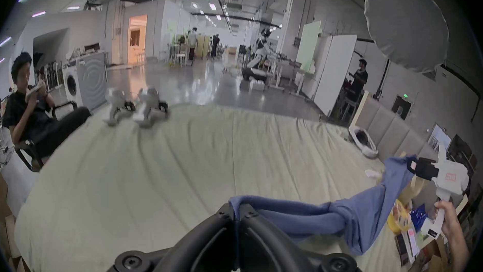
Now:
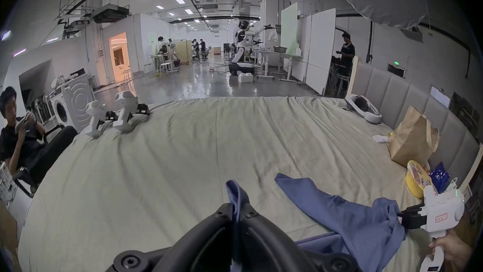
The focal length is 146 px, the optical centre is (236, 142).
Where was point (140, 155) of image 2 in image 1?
[161, 156]
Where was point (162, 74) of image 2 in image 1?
[175, 65]
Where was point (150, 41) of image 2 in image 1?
[169, 29]
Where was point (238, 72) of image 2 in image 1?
[250, 78]
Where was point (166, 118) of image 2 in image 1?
[185, 121]
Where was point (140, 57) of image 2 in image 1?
[156, 43]
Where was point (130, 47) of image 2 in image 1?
[149, 31]
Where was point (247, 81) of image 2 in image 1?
[257, 89]
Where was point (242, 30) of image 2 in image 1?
[264, 38]
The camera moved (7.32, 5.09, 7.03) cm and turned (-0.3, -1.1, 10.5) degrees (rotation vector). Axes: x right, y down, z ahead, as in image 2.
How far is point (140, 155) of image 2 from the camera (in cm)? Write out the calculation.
Match in image 1: (161, 156)
Lens distortion: too large to triangulate
Depth ≈ 42.3 cm
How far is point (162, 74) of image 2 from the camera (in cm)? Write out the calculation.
Match in image 1: (175, 65)
Lens distortion: too large to triangulate
Depth ≈ 448.7 cm
